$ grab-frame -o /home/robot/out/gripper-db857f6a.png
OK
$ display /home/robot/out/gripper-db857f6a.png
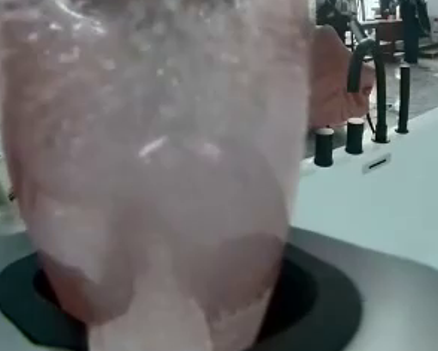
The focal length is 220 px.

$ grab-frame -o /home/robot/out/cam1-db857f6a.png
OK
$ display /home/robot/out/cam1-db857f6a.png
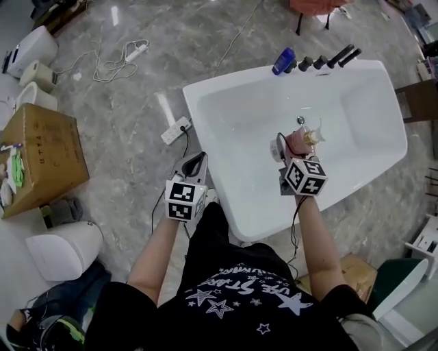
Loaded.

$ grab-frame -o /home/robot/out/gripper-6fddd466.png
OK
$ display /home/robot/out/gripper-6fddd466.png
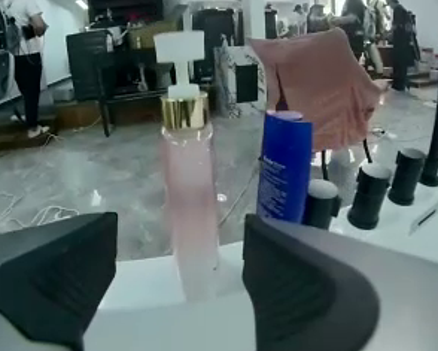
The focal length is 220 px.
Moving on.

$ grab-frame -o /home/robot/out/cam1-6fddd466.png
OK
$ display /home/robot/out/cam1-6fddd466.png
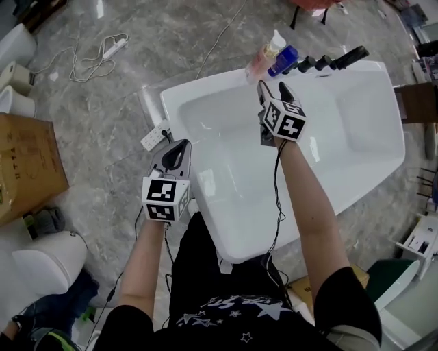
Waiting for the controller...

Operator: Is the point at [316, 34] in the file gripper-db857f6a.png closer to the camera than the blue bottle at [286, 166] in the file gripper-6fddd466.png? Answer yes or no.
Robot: no
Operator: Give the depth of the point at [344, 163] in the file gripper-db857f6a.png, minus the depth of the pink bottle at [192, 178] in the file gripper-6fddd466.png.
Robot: 0.387 meters
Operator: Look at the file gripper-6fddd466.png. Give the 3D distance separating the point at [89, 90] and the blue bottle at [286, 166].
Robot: 2.958 meters
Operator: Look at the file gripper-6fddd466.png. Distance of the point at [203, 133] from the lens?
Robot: 0.168 meters
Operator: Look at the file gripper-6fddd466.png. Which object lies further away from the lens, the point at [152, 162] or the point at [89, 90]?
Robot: the point at [89, 90]
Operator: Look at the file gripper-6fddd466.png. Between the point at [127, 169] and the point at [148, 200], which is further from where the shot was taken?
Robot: the point at [127, 169]
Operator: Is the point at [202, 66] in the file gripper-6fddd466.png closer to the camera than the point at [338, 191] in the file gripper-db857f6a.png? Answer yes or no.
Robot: no
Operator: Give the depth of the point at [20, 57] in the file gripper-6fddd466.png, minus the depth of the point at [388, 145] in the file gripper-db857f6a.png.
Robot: 0.795 meters
